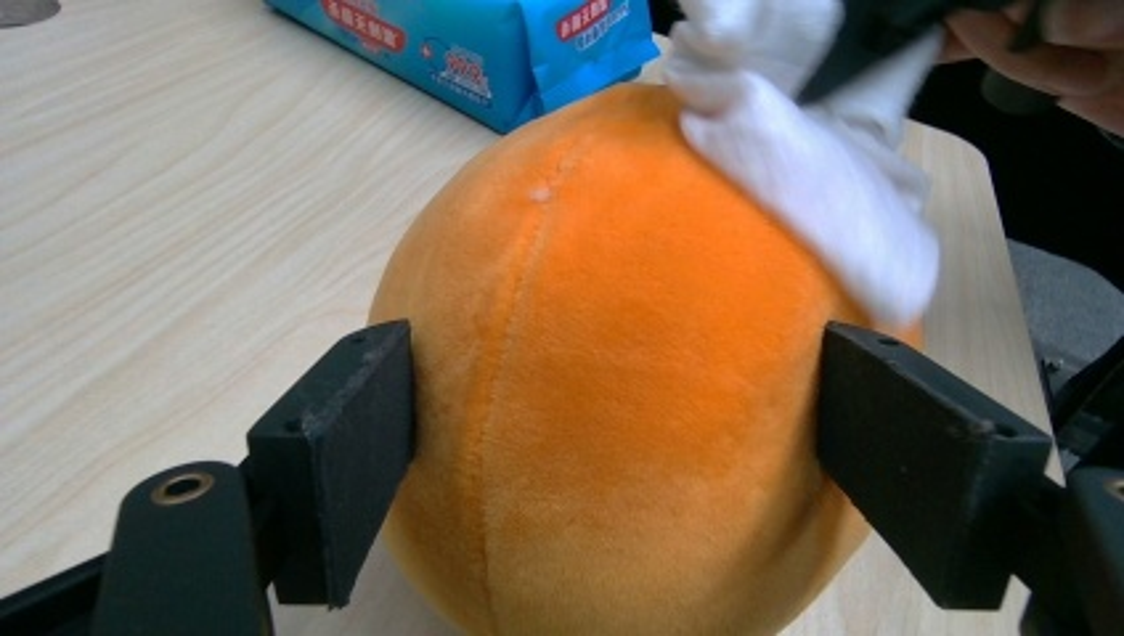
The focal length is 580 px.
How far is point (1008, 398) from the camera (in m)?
0.219
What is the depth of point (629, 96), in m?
0.096
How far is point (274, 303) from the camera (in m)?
0.194
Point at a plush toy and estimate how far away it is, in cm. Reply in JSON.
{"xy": [611, 287], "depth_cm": 7.9}
